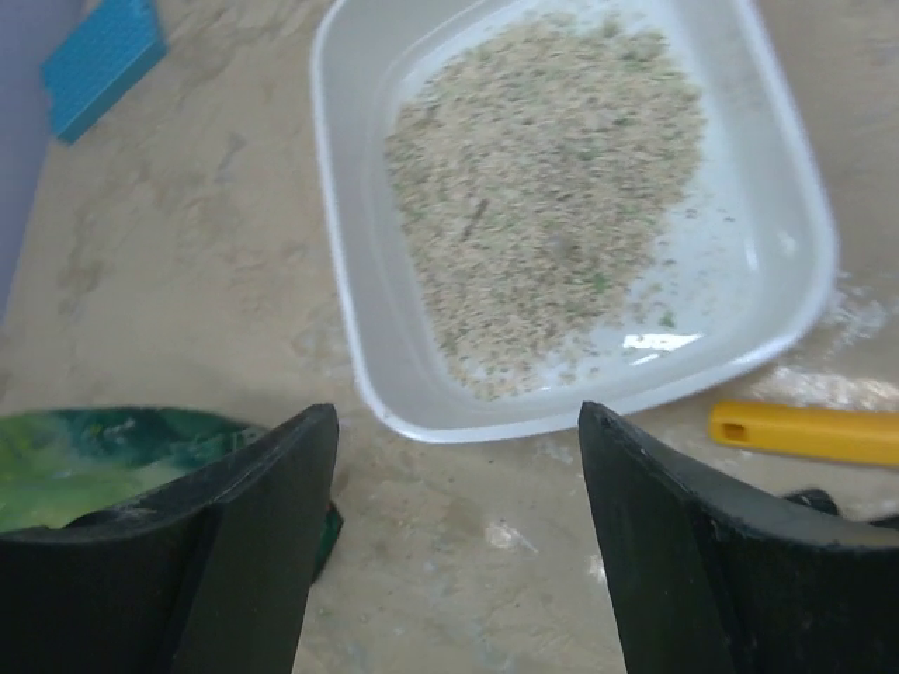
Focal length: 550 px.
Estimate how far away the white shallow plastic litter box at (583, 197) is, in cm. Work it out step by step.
True span ≈ 28.3 cm
Endpoints: (328, 231), (814, 167)
Apparent span = sqrt((814 - 328)^2 + (231 - 167)^2) = 490 px
Depth = focal length * true span / apparent span = 550 * 28.3 / 490 = 31.8 cm
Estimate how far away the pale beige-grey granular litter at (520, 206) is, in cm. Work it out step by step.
True span ≈ 21.6 cm
Endpoints: (407, 240), (700, 154)
Apparent span = sqrt((700 - 407)^2 + (240 - 154)^2) = 305 px
Depth = focal length * true span / apparent span = 550 * 21.6 / 305 = 39.0 cm
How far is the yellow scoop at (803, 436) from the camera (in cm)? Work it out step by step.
True span ≈ 2.5 cm
Endpoints: (802, 455), (806, 408)
Apparent span = sqrt((806 - 802)^2 + (455 - 408)^2) = 47 px
Depth = focal length * true span / apparent span = 550 * 2.5 / 47 = 29.3 cm
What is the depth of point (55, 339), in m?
0.637
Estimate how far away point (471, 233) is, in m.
0.410
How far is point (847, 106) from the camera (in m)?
0.330
